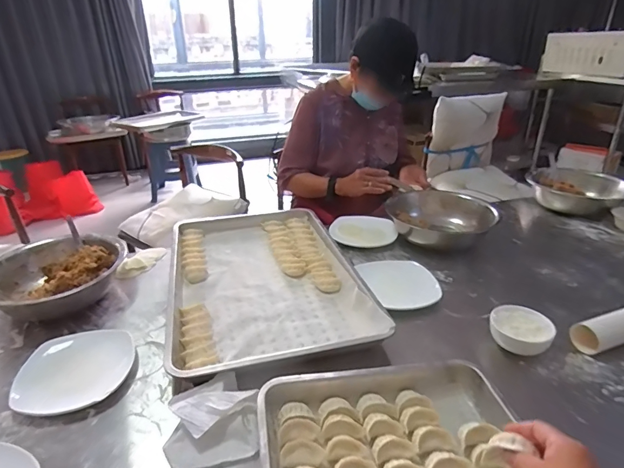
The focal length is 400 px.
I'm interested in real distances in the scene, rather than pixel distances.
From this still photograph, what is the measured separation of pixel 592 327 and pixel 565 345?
0.179 ft

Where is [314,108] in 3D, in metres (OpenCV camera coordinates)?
(0.005, -0.381, 1.231)

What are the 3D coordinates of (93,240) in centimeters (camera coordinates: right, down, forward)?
(-50.6, 1.5, 91.0)

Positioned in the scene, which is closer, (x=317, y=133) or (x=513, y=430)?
(x=513, y=430)

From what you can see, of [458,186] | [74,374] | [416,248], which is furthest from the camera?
[458,186]

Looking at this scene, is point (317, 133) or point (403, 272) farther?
point (317, 133)

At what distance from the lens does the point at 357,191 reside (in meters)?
1.17

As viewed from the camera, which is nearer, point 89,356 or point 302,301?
point 89,356

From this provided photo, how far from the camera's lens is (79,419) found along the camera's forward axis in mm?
579

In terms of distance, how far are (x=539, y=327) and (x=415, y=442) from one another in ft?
1.04

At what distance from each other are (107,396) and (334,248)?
0.56 metres

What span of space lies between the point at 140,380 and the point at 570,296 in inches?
32.42

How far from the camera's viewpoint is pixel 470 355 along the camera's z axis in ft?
2.35

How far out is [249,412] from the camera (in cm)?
55.7

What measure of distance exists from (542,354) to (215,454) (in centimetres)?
54.9

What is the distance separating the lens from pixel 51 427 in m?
0.57

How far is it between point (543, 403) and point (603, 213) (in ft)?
2.42

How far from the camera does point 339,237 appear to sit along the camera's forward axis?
3.507 feet

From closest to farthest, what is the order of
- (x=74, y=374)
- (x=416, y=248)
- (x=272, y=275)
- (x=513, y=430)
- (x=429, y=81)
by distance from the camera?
(x=513, y=430) → (x=74, y=374) → (x=272, y=275) → (x=416, y=248) → (x=429, y=81)

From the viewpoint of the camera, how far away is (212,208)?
1501 millimetres

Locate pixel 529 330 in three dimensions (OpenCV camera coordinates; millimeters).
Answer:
(363, 161, 693)

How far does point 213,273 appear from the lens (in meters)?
0.92

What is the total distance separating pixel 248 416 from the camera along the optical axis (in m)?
0.56
